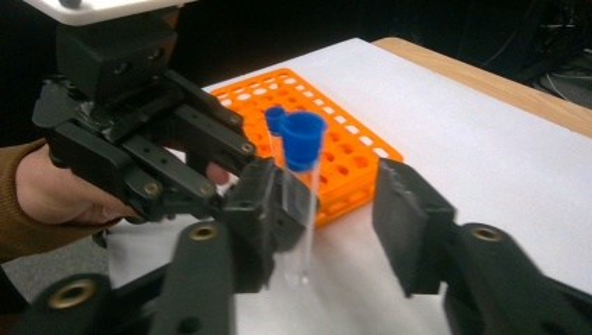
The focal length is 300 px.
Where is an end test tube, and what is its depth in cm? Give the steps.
Position in the image: (303, 126)
Opposite edges: (282, 199), (316, 199)
Span in pixels = 316 - 282 = 34 px
True span ≈ 1.4 cm
Distance from the camera = focal length × true span / span in pixels = 300 × 1.4 / 34 = 12.4 cm
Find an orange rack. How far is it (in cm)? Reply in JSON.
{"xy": [353, 148], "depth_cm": 29.2}
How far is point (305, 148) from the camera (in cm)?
10.8
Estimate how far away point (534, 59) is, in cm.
146.3
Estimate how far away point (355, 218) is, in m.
0.288
